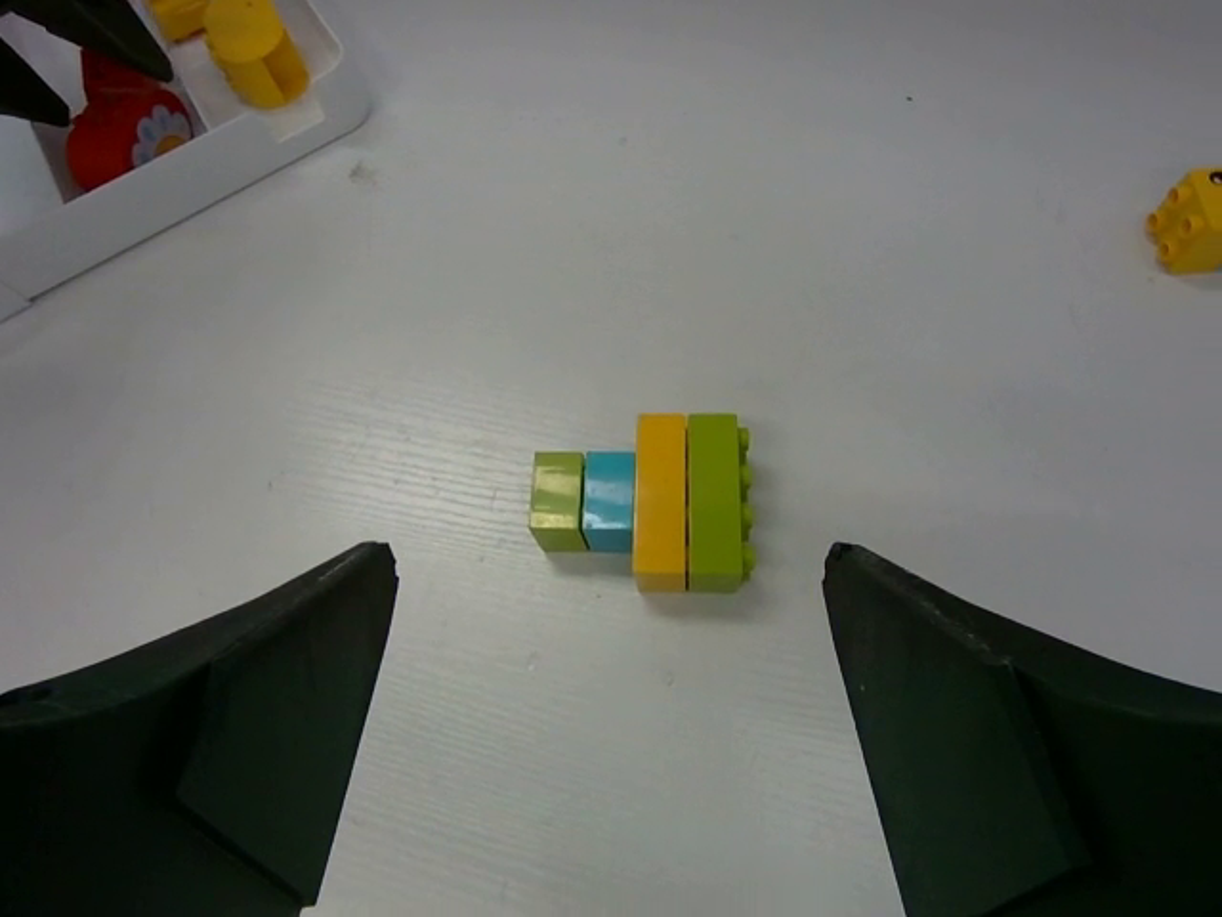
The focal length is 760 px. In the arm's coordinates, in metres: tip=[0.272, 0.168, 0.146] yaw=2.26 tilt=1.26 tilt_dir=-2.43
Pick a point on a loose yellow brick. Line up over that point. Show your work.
Loose yellow brick: at (1188, 216)
Going straight down, the gripper lands at: (650, 664)
Gap right in the image ≈ 0.229 m
Gap up in the image ≈ 0.171 m
Image right, in the arm's axes = (cos(yaw), sin(yaw)) = (cos(2.26), sin(2.26)) = (-0.636, 0.772)
Image up, in the arm's axes = (-sin(yaw), cos(yaw)) = (-0.772, -0.636)
Move = gap right * image right + gap up * image up = 0.229 * (-0.636, 0.772) + 0.171 * (-0.772, -0.636) = (-0.278, 0.068) m
New position = tip + move = (0.272, 0.168) + (-0.278, 0.068) = (-0.006, 0.236) m
Distance to move = sqrt((-0.278)^2 + 0.068^2) = 0.286 m
Lined up already (within 0.02 m)? 0.286 >= 0.02, so no
